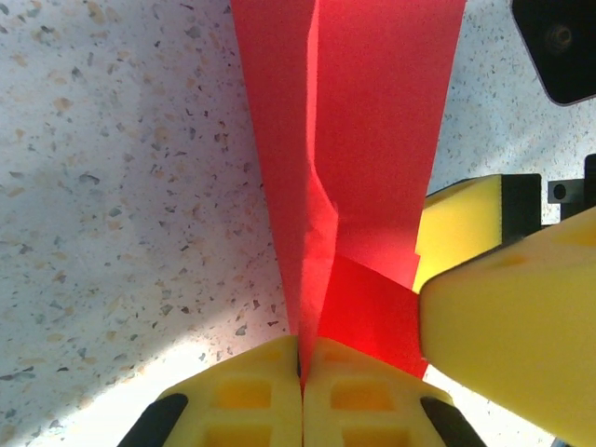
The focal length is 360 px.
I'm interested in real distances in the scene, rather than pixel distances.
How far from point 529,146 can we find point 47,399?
0.269 meters

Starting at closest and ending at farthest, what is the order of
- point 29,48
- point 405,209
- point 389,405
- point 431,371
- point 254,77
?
point 389,405 → point 29,48 → point 254,77 → point 405,209 → point 431,371

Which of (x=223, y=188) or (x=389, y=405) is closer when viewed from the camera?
(x=389, y=405)

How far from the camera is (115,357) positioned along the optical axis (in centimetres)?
10.1

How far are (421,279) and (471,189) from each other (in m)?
0.036

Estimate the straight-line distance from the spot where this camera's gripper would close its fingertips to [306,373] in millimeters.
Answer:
25

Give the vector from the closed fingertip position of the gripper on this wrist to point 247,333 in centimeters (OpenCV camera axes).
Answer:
(-1.8, 0.3, 3.0)

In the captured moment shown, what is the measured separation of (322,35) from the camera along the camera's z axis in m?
0.128

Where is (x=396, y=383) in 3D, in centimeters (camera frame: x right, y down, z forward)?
(1.8, 3.0, 6.7)

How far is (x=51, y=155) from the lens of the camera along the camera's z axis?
90 millimetres

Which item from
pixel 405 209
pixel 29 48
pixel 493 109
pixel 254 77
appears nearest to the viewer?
pixel 29 48

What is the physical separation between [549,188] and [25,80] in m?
0.179

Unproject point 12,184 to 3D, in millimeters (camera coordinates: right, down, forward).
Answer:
(-69, -9, 86)

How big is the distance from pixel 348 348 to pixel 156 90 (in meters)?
0.087

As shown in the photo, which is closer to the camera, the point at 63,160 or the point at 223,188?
the point at 63,160

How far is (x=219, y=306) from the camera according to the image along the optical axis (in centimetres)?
11.7

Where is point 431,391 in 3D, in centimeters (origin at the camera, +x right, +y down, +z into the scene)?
(2.4, 3.0, 6.3)

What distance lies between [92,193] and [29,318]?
3.5cm

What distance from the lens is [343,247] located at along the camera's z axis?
13.2cm

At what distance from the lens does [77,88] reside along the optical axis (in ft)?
0.304

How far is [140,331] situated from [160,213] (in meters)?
0.034

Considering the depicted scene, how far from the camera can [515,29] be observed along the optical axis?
0.700 feet

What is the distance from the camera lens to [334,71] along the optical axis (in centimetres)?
13.0

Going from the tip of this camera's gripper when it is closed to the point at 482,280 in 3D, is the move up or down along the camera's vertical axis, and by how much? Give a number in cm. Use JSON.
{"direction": "up", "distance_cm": 2.5}

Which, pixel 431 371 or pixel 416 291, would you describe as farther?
pixel 431 371

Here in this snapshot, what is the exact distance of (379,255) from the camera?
12.9 cm

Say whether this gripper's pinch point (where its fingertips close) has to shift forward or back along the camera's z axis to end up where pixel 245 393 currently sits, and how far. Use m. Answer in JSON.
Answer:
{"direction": "back", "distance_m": 0.023}
